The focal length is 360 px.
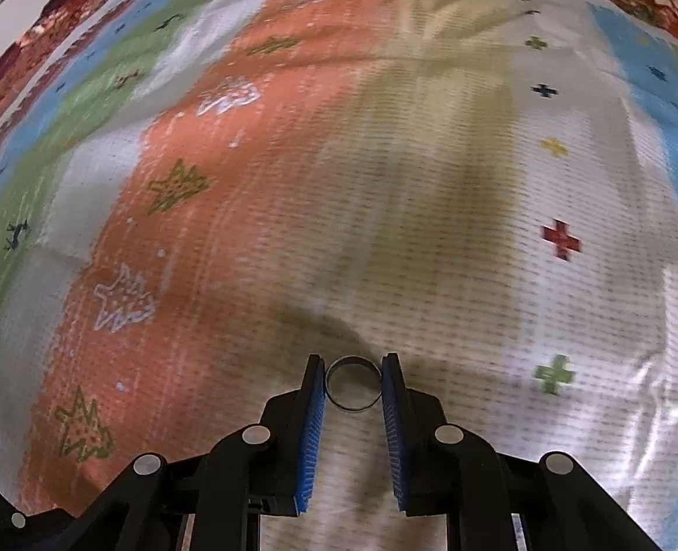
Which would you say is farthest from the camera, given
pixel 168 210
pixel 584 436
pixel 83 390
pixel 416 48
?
pixel 416 48

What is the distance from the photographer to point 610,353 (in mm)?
108

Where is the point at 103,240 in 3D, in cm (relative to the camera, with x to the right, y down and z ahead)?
(-13.1, -2.0, 16.8)

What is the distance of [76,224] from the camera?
0.176m

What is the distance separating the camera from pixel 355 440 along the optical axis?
0.115 meters

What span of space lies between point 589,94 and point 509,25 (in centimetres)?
9.3

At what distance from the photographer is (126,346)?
0.142 meters

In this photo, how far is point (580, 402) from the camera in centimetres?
10.5

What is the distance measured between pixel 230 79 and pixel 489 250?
191 mm

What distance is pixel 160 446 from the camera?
0.400 ft

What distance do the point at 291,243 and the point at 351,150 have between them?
2.23 inches

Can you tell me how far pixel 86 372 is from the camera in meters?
0.139

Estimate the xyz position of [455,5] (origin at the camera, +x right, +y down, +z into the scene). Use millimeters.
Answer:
(93, -224, 224)

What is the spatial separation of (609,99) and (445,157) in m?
0.139

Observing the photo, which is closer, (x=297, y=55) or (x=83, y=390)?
(x=83, y=390)

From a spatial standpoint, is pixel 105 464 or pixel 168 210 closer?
pixel 105 464

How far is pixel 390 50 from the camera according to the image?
0.204 metres

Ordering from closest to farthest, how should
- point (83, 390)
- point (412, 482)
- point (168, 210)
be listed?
point (412, 482)
point (83, 390)
point (168, 210)

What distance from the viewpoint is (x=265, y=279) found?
5.67 inches

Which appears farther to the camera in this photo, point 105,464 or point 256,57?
point 256,57

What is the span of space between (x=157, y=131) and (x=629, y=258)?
268 millimetres

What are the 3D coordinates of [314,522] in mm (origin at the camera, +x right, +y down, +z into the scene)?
(-10, 86, 105)

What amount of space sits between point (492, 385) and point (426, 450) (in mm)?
57
